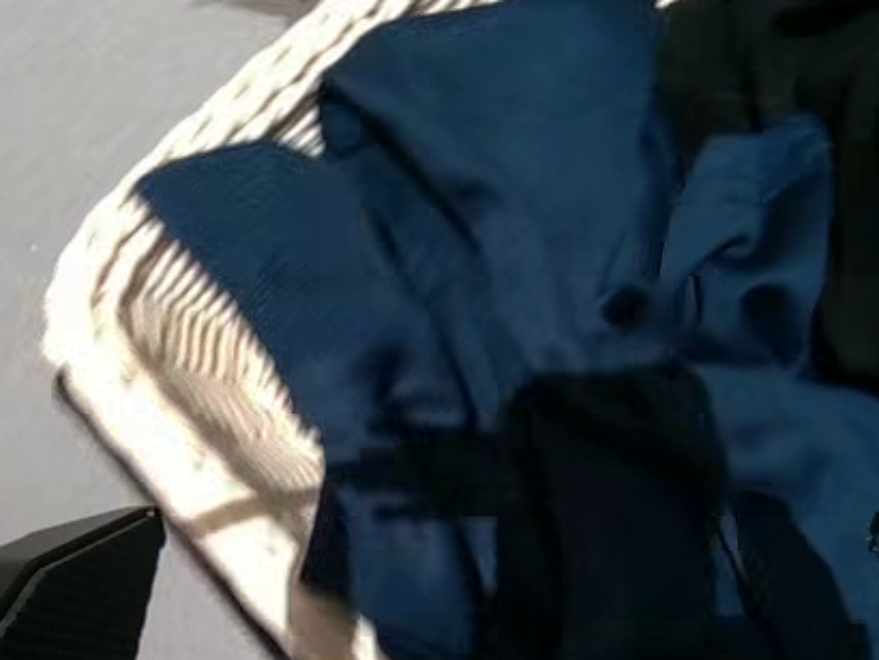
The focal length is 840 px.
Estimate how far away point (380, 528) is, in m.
0.194
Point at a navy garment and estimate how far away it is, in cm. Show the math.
Position in the image: (603, 500)
Edge pixels: (355, 602), (836, 387)
Apparent span = sqrt((836 - 355)**2 + (602 - 387)**2) = 527 px
Physical span ~ 12.2 cm
Distance from the camera = focal length * physical span / apparent span = 840 * 12.2 / 527 = 19.4 cm
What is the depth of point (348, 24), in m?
0.210
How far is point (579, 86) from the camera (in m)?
0.211
